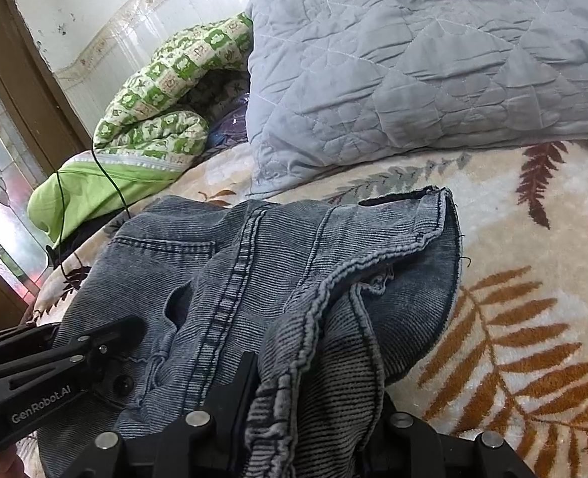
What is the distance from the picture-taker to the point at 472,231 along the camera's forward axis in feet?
0.68

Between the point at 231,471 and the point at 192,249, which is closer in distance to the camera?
the point at 231,471

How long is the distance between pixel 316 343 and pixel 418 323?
0.04 m

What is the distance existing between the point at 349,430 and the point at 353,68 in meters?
0.32

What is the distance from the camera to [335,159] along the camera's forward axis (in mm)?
345

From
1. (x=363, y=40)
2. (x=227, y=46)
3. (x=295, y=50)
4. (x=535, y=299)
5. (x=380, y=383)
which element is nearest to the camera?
(x=380, y=383)

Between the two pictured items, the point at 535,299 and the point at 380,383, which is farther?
the point at 535,299

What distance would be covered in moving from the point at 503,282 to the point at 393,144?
195 millimetres

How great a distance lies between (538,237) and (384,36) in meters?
0.25

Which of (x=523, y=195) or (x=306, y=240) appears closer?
(x=306, y=240)

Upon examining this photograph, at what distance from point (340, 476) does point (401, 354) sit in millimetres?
49

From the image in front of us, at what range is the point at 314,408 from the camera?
0.07m

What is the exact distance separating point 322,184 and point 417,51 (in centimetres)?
18.6

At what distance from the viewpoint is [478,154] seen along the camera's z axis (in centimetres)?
27.2

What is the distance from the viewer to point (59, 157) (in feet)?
2.79

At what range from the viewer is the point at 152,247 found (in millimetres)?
205

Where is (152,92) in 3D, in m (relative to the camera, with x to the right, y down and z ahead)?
(-0.252, -0.275, 0.473)

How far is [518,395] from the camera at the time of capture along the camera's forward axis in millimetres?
110

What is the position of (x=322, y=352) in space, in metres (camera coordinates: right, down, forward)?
(0.008, 0.033, 0.086)

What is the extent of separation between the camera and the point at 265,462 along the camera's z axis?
6.0 cm

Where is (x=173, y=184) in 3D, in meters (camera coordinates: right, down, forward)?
(-0.217, -0.102, 0.523)

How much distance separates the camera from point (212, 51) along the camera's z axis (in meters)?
0.46

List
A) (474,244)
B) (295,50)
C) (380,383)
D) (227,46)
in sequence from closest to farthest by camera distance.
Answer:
(380,383) → (474,244) → (295,50) → (227,46)
